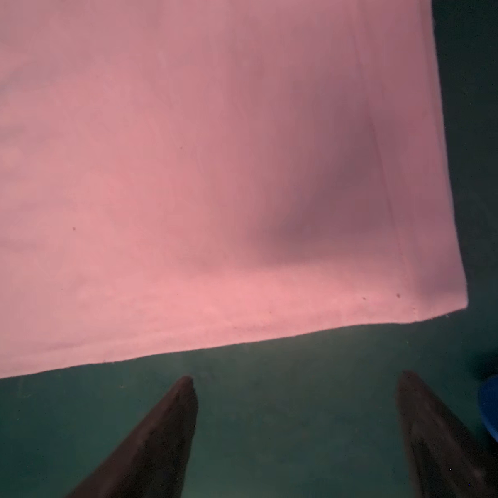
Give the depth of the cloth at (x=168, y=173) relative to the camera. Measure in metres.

Roughly 0.123 meters.

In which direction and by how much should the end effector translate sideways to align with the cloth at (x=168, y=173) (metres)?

0.051 meters to the left.

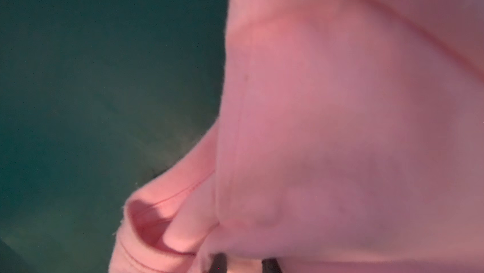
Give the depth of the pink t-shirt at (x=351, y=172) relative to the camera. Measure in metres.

Roughly 0.075 meters.

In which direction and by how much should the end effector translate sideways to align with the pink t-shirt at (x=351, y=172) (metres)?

0.043 meters to the right.

